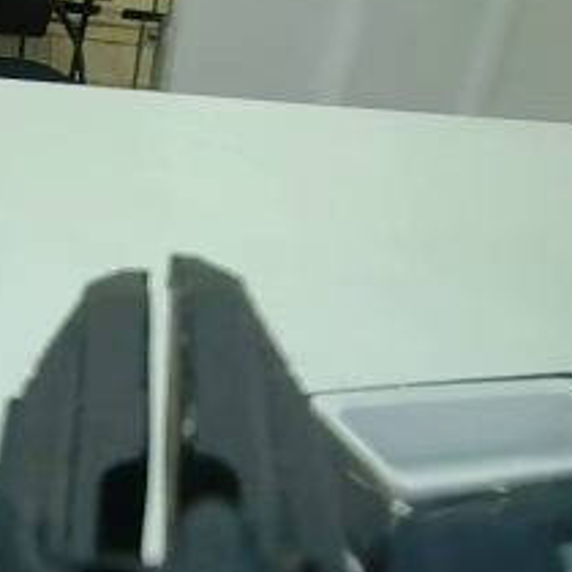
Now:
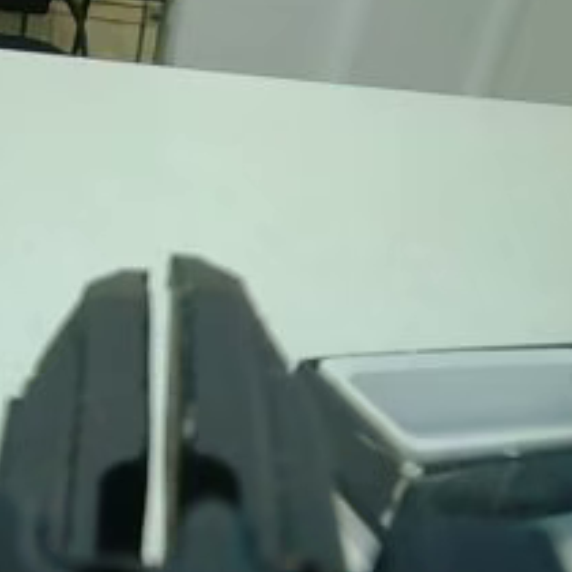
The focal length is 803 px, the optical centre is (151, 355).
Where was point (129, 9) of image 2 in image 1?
[126, 30]
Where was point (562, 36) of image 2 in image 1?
[556, 50]
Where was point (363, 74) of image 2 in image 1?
[359, 91]
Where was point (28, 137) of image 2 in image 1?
[25, 168]
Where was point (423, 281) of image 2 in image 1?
[416, 309]
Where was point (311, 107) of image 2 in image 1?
[305, 131]
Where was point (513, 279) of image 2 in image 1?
[506, 304]
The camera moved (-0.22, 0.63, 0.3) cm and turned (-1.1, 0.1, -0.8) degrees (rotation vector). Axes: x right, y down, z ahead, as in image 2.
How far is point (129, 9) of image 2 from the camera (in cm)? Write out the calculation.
Same point in image 1: (126, 30)
Lens distortion: small
Corrected for the turn = (126, 30) rotated by (1.1, -0.1, 0.8) degrees = (129, 12)
Shift in y = 12 − 9 = 3 px, too small to triangulate
Depth ≈ 230.3 cm
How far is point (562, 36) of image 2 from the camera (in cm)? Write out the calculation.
Same point in image 1: (556, 50)
Lens distortion: small
Corrected for the turn = (556, 50) rotated by (1.1, -0.1, 0.8) degrees = (562, 38)
Shift in y = 38 − 36 = 2 px, too small to triangulate
Depth ≈ 240.9 cm
